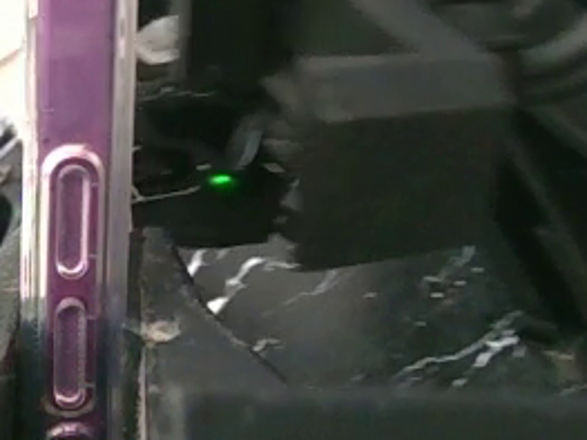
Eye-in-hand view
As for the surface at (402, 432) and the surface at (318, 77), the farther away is the surface at (318, 77).
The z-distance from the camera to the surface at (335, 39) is 15.0 cm.
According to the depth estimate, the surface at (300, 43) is 16.6 cm from the camera.
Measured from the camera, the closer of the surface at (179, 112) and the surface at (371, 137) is the surface at (371, 137).
